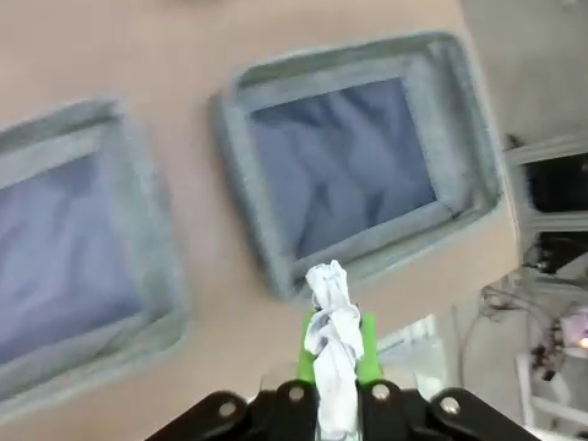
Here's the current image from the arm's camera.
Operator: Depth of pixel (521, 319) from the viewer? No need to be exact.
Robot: 179 centimetres
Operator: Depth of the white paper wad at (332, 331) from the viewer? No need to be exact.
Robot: 13 centimetres
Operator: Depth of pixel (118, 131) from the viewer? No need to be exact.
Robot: 39 centimetres
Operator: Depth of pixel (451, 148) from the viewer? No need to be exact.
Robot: 52 centimetres
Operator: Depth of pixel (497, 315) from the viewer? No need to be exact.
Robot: 173 centimetres
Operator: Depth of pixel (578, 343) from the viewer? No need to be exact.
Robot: 185 centimetres
